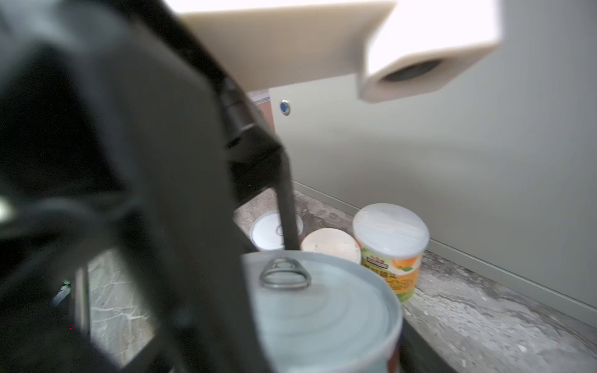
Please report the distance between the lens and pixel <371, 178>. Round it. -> Approx. 32 cm
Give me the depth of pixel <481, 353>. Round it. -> Approx. 20 cm
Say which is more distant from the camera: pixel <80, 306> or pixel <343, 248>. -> Pixel <80, 306>
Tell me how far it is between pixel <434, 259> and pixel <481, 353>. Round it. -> Approx. 10 cm
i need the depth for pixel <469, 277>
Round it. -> Approx. 26 cm
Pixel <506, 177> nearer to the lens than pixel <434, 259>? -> Yes
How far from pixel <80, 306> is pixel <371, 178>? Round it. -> Approx. 47 cm
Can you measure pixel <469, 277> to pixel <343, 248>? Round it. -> Approx. 17 cm
